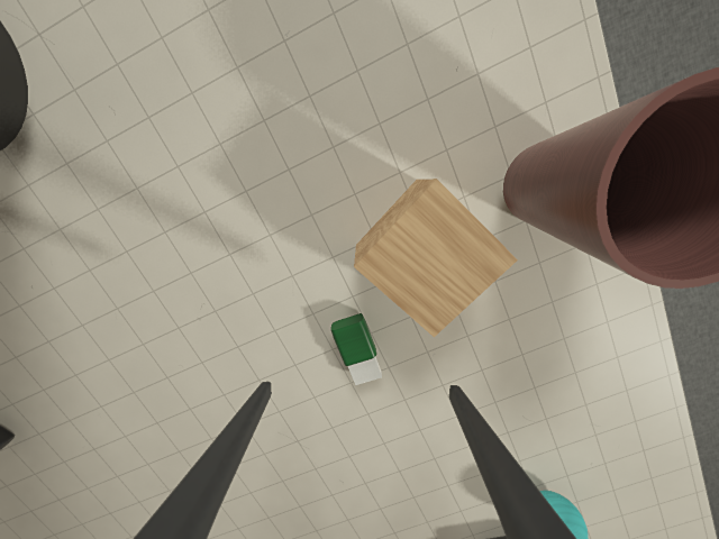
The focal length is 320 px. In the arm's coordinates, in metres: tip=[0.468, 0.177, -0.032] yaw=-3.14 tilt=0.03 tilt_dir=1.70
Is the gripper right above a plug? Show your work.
Plug: at (356, 348)
Going straight down, the gripper lands at: (360, 336)
Error right in the image ≈ -0.003 m
Error up in the image ≈ -0.008 m
Image right, in the arm's axes = (cos(yaw), sin(yaw)) = (cos(-3.14), sin(-3.14)) = (-1.000, -0.002)
Image up, in the arm's axes = (-sin(yaw), cos(yaw)) = (0.002, -1.000)
Move = error right * image right + error up * image up = -0.003 * (-1.000, -0.002) + (-0.008) * (0.002, -1.000) = (0.003, 0.008) m
Target = tip + move = (0.468, 0.177) + (0.003, 0.008) = (0.471, 0.185) m
Distance to move = sqrt(0.003^2 + 0.008^2) = 0.009 m
Lined up (within 0.02 m)? 0.009 < 0.02, so yes
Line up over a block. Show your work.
Block: at (430, 255)
Going straight down, the gripper lands at: (360, 336)
Error right in the image ≈ 0.030 m
Error up in the image ≈ 0.061 m
Image right, in the arm's axes = (cos(yaw), sin(yaw)) = (cos(-3.14), sin(-3.14)) = (-1.000, -0.002)
Image up, in the arm's axes = (-sin(yaw), cos(yaw)) = (0.002, -1.000)
Move = error right * image right + error up * image up = 0.030 * (-1.000, -0.002) + 0.061 * (0.002, -1.000) = (-0.030, -0.061) m
Target = tip + move = (0.468, 0.177) + (-0.030, -0.061) = (0.438, 0.116) m
Distance to move = sqrt((-0.030)^2 + (-0.061)^2) = 0.068 m
Lined up already (within 0.02 m)? 0.068 >= 0.02, so no
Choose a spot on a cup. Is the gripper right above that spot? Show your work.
Cup: at (643, 189)
Going straight down, the gripper lands at: (360, 336)
Error right in the image ≈ 0.128 m
Error up in the image ≈ 0.091 m
Image right, in the arm's axes = (cos(yaw), sin(yaw)) = (cos(-3.14), sin(-3.14)) = (-1.000, -0.002)
Image up, in the arm's axes = (-sin(yaw), cos(yaw)) = (0.002, -1.000)
Move = error right * image right + error up * image up = 0.128 * (-1.000, -0.002) + 0.091 * (0.002, -1.000) = (-0.128, -0.091) m
Target = tip + move = (0.468, 0.177) + (-0.128, -0.091) = (0.340, 0.086) m
Distance to move = sqrt((-0.128)^2 + (-0.091)^2) = 0.157 m
Lined up (within 0.02 m)? 0.157 >= 0.02, so no
